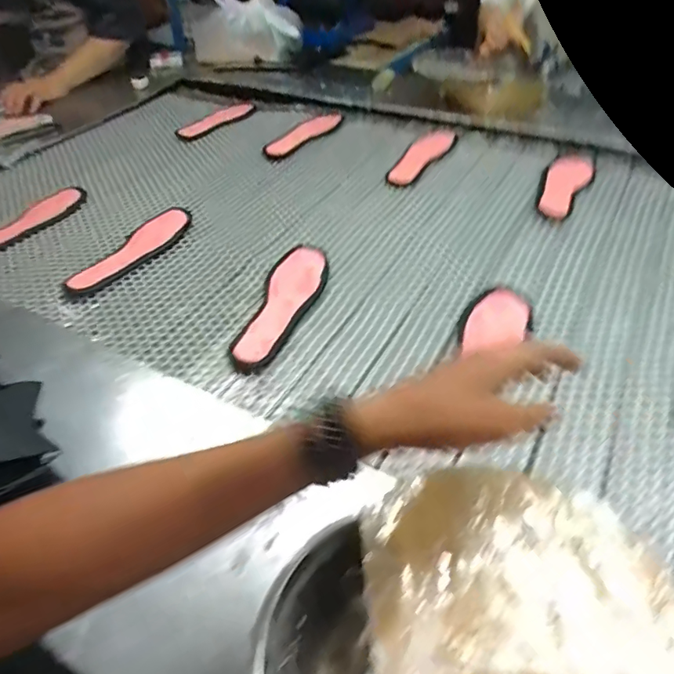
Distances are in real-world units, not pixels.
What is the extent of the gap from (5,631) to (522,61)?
1.31m

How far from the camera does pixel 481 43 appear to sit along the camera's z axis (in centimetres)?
115.8

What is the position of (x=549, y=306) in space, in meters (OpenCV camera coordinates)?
(0.280, -0.040, 0.650)

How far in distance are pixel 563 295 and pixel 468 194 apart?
0.981 ft

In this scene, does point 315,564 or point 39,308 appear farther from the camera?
point 39,308

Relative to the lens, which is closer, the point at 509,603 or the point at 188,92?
the point at 509,603

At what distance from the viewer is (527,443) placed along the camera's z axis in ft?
1.64

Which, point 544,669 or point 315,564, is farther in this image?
point 315,564

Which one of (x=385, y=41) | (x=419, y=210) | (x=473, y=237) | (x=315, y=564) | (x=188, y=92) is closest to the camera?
(x=315, y=564)

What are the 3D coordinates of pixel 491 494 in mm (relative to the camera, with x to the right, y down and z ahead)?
(116, 118, 371)

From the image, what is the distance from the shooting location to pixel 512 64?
1.10 meters

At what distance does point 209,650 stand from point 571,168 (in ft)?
3.05

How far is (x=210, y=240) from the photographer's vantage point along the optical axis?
2.701 feet

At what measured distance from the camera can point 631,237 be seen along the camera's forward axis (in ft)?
2.46

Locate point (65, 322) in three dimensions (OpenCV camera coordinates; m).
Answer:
(-0.367, -0.020, 0.667)

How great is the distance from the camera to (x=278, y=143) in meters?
1.06

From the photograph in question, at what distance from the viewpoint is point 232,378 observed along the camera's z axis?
0.59 m

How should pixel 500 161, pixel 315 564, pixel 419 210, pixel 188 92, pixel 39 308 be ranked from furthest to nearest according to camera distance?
pixel 188 92, pixel 500 161, pixel 419 210, pixel 39 308, pixel 315 564

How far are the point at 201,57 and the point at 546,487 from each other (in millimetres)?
1597

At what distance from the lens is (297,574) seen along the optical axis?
1.131 feet

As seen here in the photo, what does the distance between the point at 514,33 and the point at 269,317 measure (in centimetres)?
93.1

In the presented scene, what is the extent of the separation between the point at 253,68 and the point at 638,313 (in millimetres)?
1247

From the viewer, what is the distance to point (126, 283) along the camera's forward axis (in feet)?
2.40
